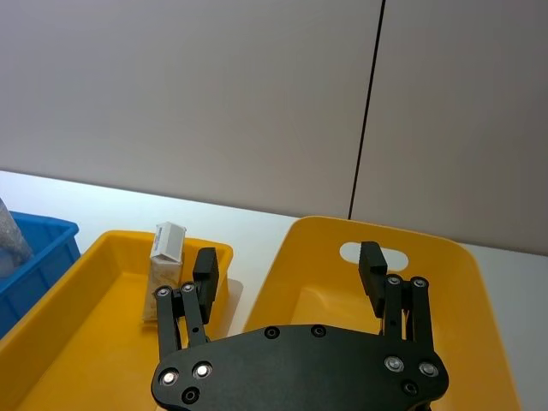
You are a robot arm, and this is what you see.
(1) How far from the camera would you say the surface at 58,379 is, in m?
Solution: 0.349 meters
(2) From the camera, how far is the surface at 356,47, in m?
Solution: 0.433 meters
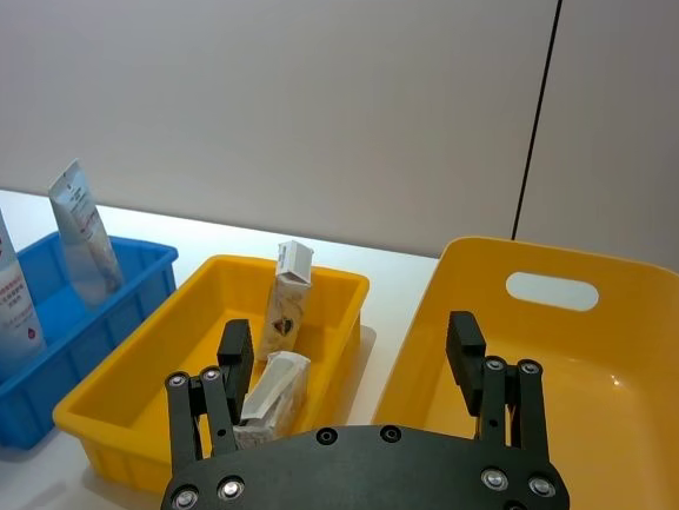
(3) How far from the camera would you say the surface at 152,33 is, in m?
Solution: 0.602 meters
(4) From the camera, how far is the surface at 386,95, in m?
Solution: 0.561 meters
